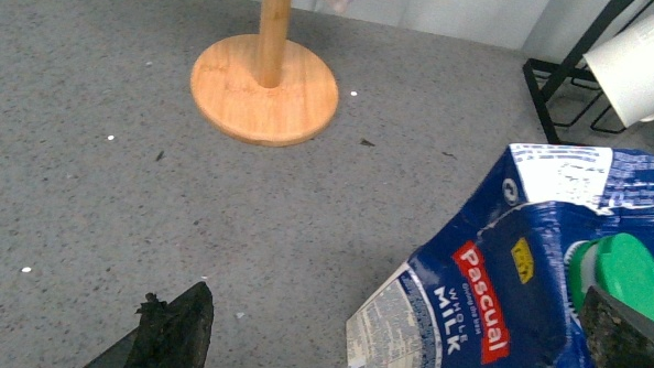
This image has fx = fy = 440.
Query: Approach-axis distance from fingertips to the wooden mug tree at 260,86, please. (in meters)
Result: 0.313 metres
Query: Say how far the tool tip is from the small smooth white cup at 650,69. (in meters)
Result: 0.382 metres
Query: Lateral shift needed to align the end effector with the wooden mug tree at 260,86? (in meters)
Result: Left 0.090 metres
